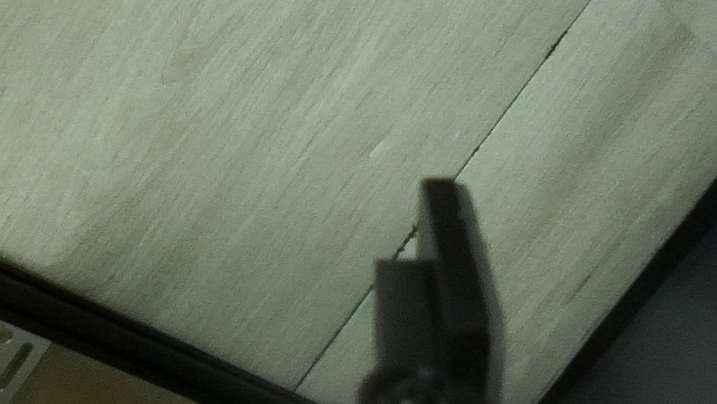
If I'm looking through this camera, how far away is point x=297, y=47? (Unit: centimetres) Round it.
Around 47cm.

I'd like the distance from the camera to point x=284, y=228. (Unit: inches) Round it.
Around 20in.

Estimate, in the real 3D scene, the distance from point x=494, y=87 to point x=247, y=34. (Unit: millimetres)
Around 143mm.

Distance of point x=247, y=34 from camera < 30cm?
No.

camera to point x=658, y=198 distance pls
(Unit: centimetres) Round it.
Around 59cm.

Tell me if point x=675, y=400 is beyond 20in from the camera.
Yes.

